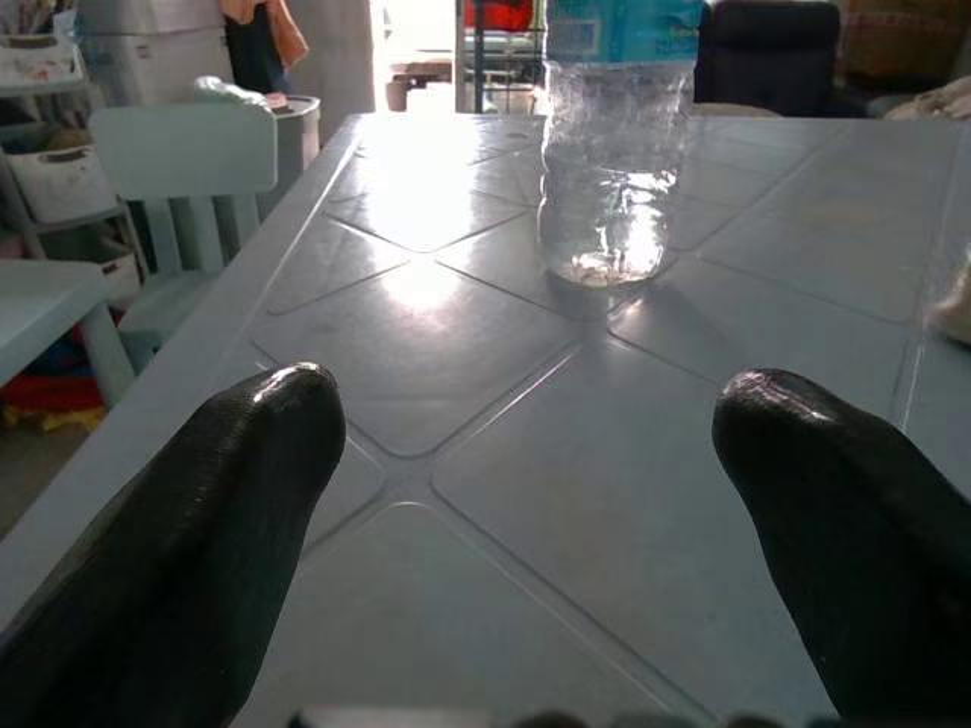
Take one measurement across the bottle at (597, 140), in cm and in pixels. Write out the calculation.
Real span ≈ 6.3 cm
Edges: (543, 139), (683, 144)
Apparent span = sqrt((683 - 543)^2 + (144 - 139)^2) = 140 px
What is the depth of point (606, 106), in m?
0.26
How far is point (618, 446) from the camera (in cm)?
19.2
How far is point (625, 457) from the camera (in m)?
0.19
